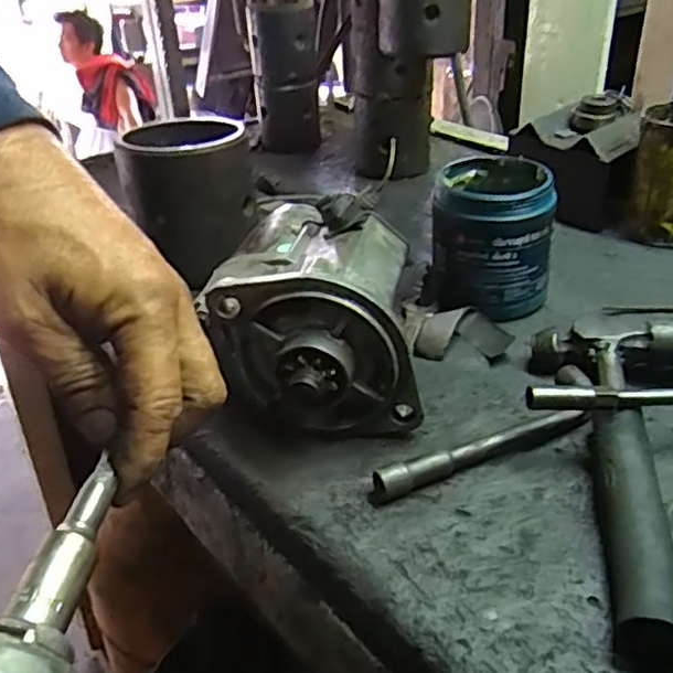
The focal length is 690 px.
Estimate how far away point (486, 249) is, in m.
0.490
